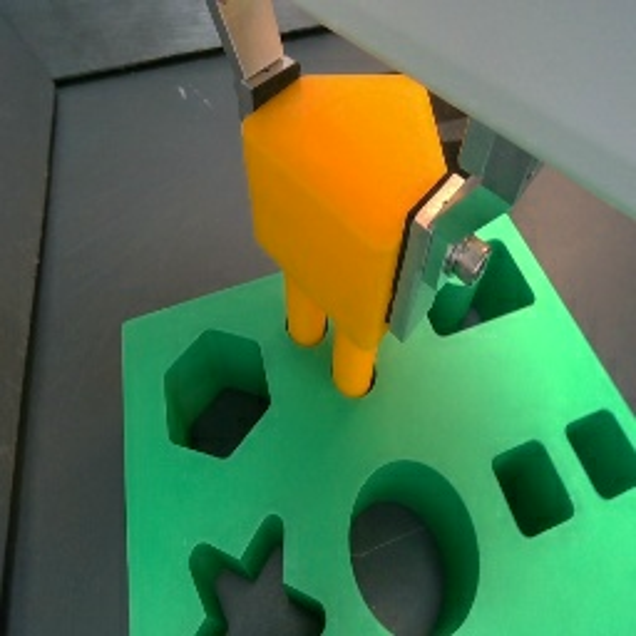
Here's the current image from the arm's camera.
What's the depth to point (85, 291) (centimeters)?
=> ~27.6 cm
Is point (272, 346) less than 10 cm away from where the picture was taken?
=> no
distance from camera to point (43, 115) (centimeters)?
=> ~34.5 cm
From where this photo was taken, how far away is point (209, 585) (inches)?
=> ~7.4 in
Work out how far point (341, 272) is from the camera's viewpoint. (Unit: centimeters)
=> ~12.7 cm
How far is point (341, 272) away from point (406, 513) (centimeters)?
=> ~13.1 cm
